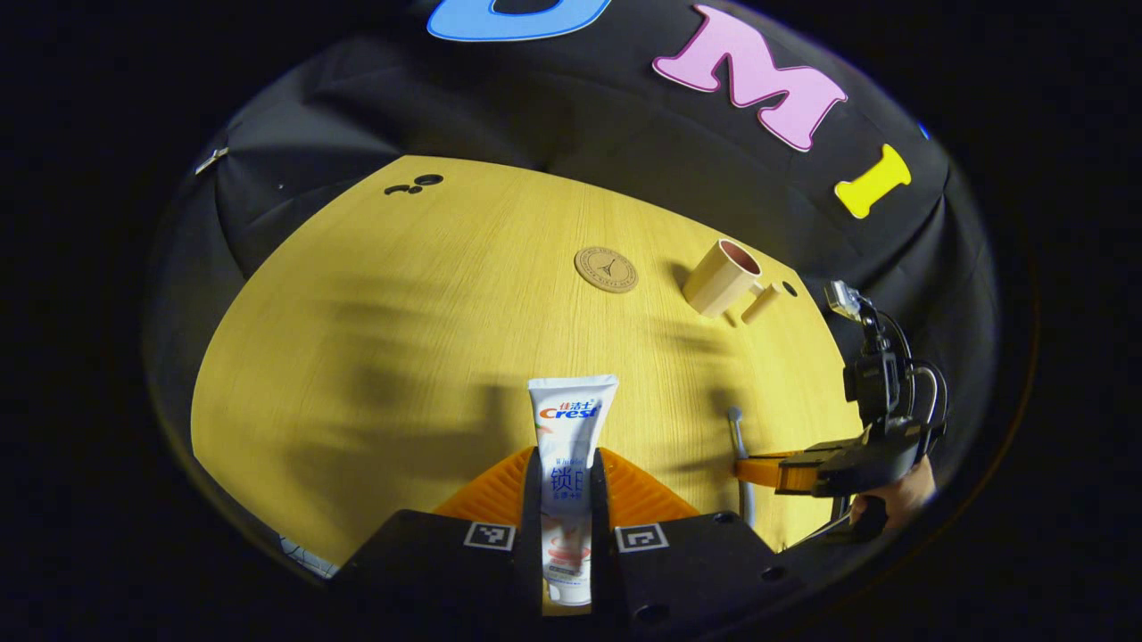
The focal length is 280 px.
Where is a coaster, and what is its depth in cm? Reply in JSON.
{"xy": [606, 268], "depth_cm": 37.2}
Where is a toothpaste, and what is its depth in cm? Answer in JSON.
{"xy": [571, 437], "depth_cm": 12.9}
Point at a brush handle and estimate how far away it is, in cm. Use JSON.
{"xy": [737, 437], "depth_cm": 26.6}
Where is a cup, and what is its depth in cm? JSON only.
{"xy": [724, 277], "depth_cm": 32.4}
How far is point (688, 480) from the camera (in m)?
0.225
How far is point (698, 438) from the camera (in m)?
0.258
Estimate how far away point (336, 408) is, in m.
0.171
